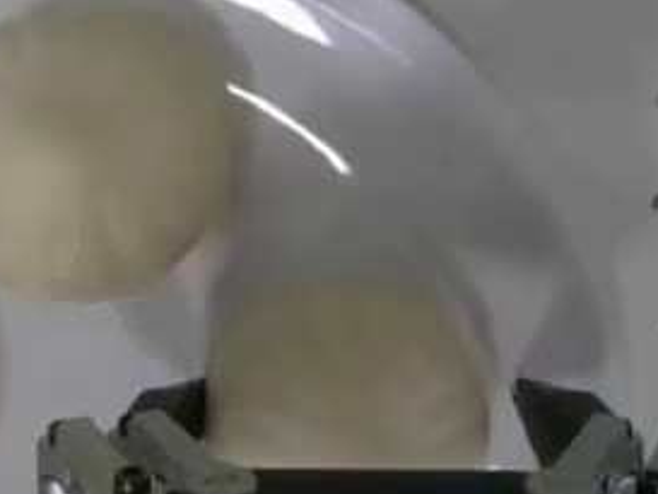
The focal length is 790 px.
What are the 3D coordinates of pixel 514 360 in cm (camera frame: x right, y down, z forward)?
(5.6, 3.4, 24.2)

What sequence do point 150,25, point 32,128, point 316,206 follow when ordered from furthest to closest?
point 316,206 → point 150,25 → point 32,128

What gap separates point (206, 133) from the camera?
0.693ft

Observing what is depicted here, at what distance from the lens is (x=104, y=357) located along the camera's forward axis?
9.24 inches

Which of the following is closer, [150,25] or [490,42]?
[150,25]

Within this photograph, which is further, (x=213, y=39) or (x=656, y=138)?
(x=656, y=138)

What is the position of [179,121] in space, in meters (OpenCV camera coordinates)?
(-0.039, -0.033, 0.205)

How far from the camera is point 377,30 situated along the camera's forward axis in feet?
0.718

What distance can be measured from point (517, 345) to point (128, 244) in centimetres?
11.9

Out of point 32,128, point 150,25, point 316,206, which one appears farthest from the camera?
point 316,206

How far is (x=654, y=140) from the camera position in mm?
253

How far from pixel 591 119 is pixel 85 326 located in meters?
0.169

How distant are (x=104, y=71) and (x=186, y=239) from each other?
0.173ft

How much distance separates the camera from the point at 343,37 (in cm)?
22.1

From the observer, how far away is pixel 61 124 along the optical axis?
7.60 inches

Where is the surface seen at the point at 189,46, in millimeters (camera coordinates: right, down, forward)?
(-39, -56, 217)

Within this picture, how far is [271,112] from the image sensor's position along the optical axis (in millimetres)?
232

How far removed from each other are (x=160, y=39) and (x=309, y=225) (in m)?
0.069

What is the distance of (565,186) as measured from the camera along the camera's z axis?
9.76 inches

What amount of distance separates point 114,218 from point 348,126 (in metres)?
0.074

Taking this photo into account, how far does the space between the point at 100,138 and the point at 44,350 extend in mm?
74

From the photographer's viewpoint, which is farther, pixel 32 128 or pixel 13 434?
pixel 13 434

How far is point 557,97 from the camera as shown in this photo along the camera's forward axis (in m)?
0.250
